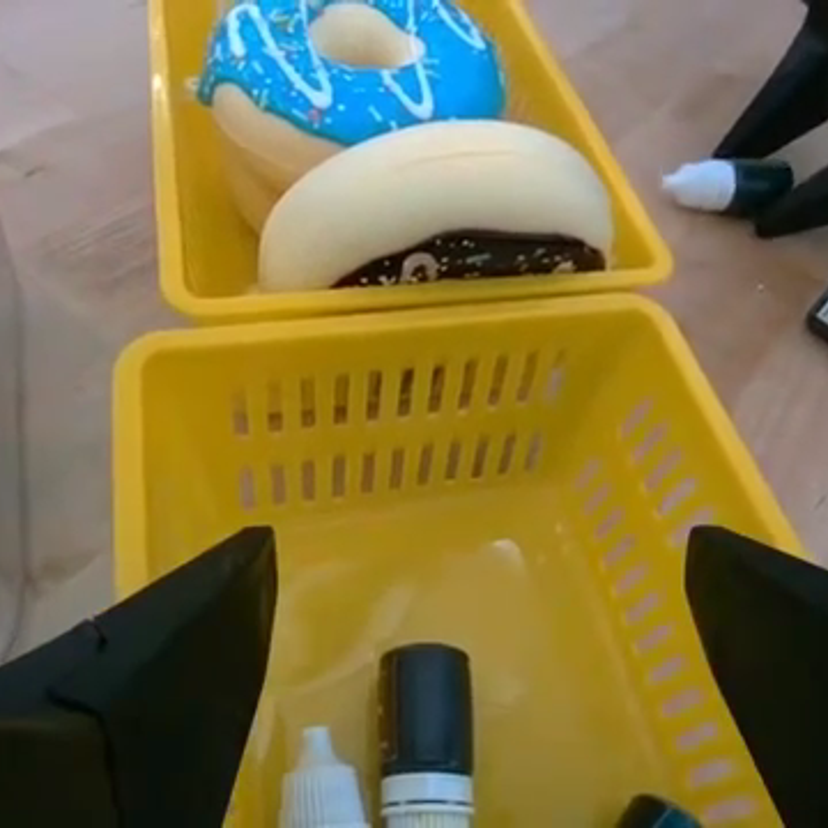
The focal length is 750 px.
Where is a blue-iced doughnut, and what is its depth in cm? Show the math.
Location: (346, 102)
Endpoints: (203, 73), (502, 73)
Size in the image = 502 − 203 = 299 px
Physical size ≈ 7.9 cm
Distance = focal length × physical size ÷ size in the image = 750 × 7.9 ÷ 299 = 19.8 cm
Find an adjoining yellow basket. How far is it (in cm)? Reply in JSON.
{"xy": [484, 451], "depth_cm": 18.3}
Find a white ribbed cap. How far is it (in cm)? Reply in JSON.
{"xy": [320, 785], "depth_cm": 13.3}
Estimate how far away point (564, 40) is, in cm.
33.8
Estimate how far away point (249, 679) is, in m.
0.094
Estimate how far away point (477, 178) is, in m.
0.144
